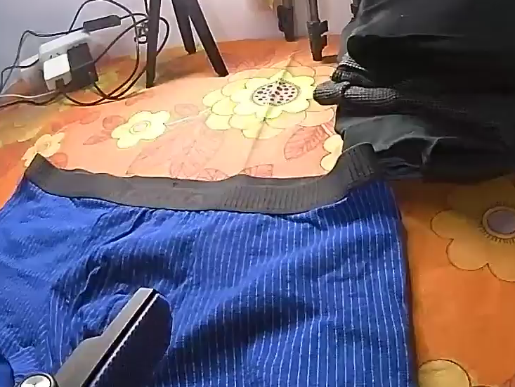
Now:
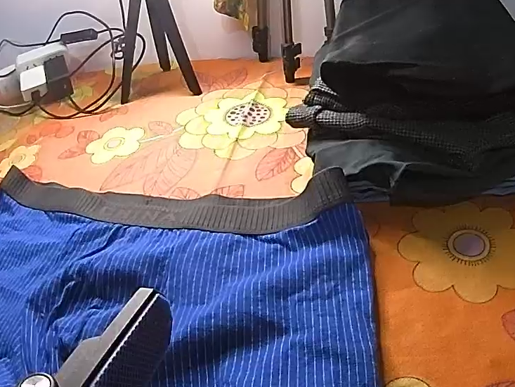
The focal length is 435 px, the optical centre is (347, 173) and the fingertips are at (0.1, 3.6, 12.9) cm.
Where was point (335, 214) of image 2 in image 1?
[366, 192]
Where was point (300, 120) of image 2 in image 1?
[328, 97]
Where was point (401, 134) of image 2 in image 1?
[432, 108]
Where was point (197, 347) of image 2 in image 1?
[224, 331]
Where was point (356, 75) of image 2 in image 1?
[384, 50]
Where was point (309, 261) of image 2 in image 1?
[339, 240]
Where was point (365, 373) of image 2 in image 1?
[397, 356]
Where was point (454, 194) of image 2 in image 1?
[488, 170]
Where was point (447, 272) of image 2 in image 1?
[481, 250]
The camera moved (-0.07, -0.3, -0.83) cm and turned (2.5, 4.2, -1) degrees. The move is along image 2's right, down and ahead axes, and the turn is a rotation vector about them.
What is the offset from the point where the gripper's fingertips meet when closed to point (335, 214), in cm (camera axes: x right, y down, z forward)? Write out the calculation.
In image 1: (366, 192)
Lens distortion: small
Corrected for the turn = (366, 192) rotated by (-2.5, -4.2, 1) degrees = (334, 211)
Shift in y = 211 - 214 = -3 px, too small to triangulate
Depth by eye ≈ 30.3 cm
Right of the camera = (x - centre x) * depth / focal length = (335 - 347) * 30.3 / 435 = -0.8 cm
Down from the camera = (y - centre y) * depth / focal length = (214 - 173) * 30.3 / 435 = 2.9 cm
From the fingertips = (right, down, depth) - fingertips = (-0.8, 2.9, 30.3) - (0.1, 3.6, 12.9) = (-0.9, -0.7, 17.4) cm
Is that point where the fingertips would close? no
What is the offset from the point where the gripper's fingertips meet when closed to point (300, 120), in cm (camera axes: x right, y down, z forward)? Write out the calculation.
In image 1: (328, 97)
Lens distortion: small
Corrected for the turn = (328, 97) rotated by (-2.5, -4.2, 1) degrees = (297, 115)
Shift in y = 115 - 120 = -5 px, too small to triangulate
Depth by eye ≈ 36.3 cm
Right of the camera = (x - centre x) * depth / focal length = (300 - 347) * 36.3 / 435 = -3.9 cm
Down from the camera = (y - centre y) * depth / focal length = (120 - 173) * 36.3 / 435 = -4.4 cm
From the fingertips = (right, down, depth) - fingertips = (-3.9, -4.4, 36.3) - (0.1, 3.6, 12.9) = (-4.0, -8.0, 23.4) cm
Is that point where the fingertips would close? no
